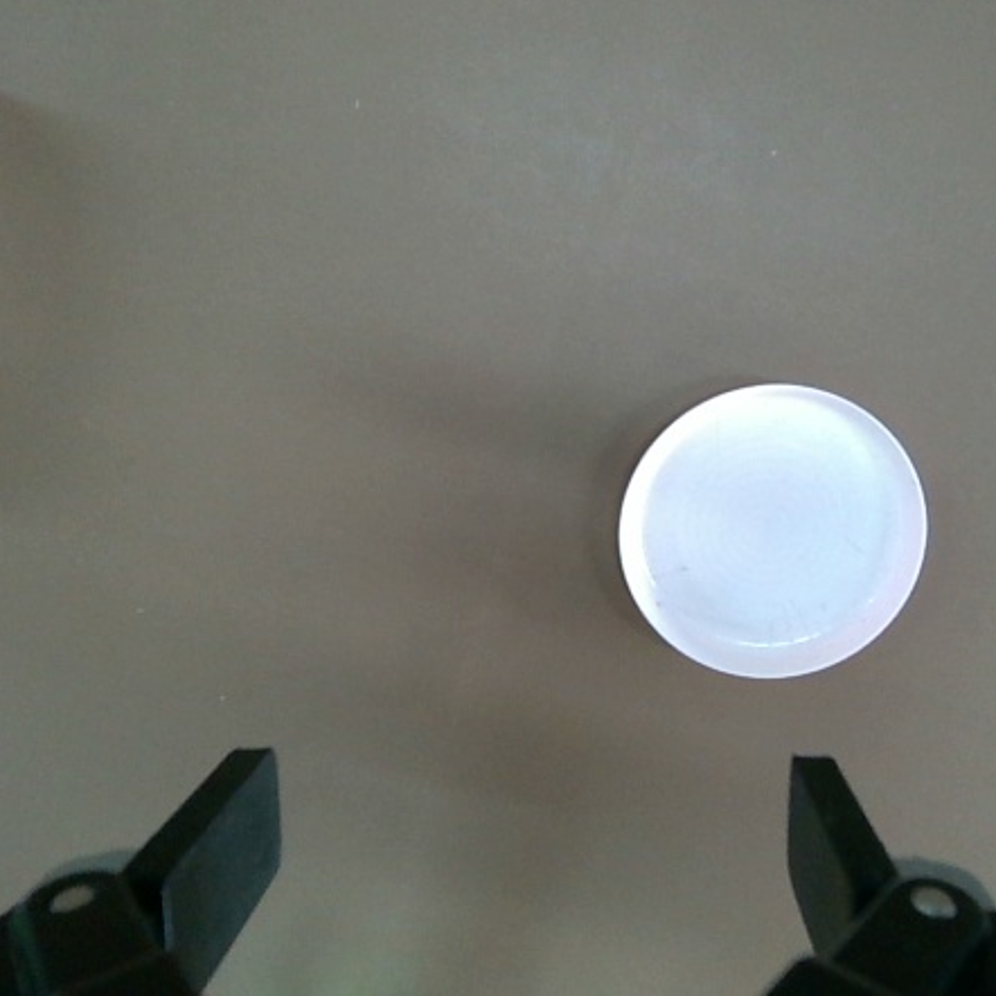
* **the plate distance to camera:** 54 centimeters.
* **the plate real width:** 18 centimeters.
